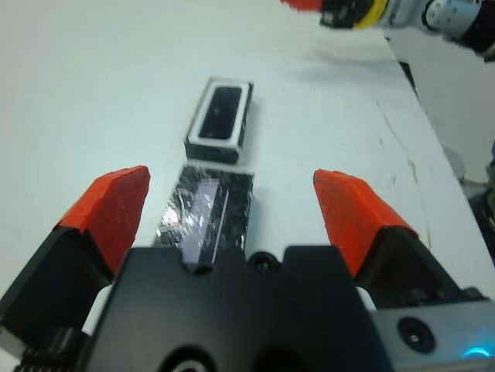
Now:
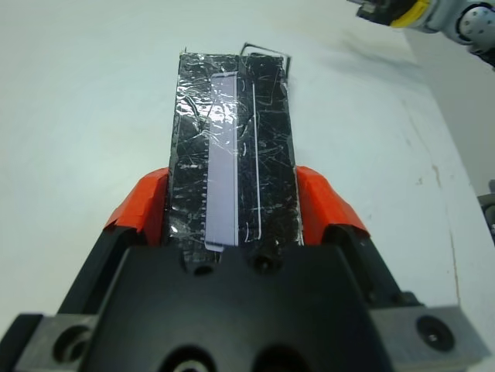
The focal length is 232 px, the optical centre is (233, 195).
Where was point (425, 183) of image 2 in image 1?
[399, 180]
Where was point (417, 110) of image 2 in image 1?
[392, 106]
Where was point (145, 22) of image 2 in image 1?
[125, 71]
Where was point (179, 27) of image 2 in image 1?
[155, 69]
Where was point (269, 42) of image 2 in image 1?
[240, 67]
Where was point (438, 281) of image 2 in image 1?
hidden
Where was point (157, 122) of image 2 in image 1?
[133, 161]
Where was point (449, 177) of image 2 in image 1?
[428, 171]
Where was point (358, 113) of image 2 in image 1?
[328, 121]
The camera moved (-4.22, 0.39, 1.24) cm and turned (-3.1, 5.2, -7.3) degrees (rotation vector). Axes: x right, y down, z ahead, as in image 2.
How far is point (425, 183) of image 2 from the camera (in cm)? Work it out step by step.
Match in image 1: (399, 180)
Lens distortion: small
Corrected for the turn = (399, 180) rotated by (3.1, -5.2, 7.3) degrees = (371, 187)
Shift in x = 371 - 425 = -54 px
Pixels from centre = 371 - 233 = 138 px
Depth = (focal length * move right - pixels from centre * move ahead) / shift = (232 * (-4.22) - 138 * 1.24) / (-54) = (-979.04 - 171.12) / (-54) = -1150.16 / (-54) = 21.3 cm
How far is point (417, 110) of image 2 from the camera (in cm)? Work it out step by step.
Match in image 1: (392, 106)
Lens distortion: small
Corrected for the turn = (392, 106) rotated by (3.1, -5.2, 7.3) degrees = (376, 116)
Shift in x = 376 - 417 = -41 px
Pixels from centre = 376 - 233 = 143 px
Depth = (focal length * move right - pixels from centre * move ahead) / shift = (232 * (-4.22) - 143 * 1.24) / (-41) = (-979.04 - 177.32) / (-41) = -1156.36 / (-41) = 28.2 cm
